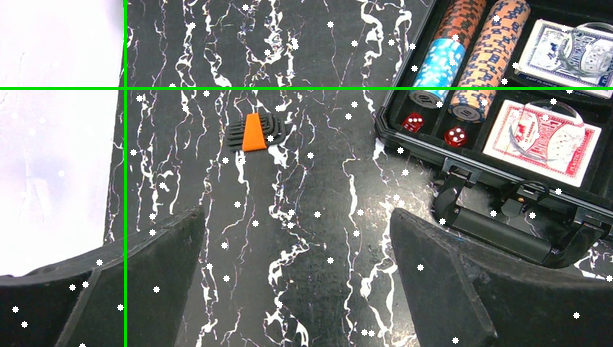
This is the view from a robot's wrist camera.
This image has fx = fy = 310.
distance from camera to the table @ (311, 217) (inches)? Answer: 14.8
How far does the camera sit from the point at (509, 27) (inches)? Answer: 13.1
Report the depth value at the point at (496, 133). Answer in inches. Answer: 12.8
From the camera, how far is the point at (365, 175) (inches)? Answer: 14.7
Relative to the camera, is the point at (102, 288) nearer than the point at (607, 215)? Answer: yes
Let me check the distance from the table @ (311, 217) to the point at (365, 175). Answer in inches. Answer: 3.2
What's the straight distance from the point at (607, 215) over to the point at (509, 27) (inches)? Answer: 8.2
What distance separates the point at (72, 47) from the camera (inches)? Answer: 18.1
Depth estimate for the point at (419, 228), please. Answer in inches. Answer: 4.5
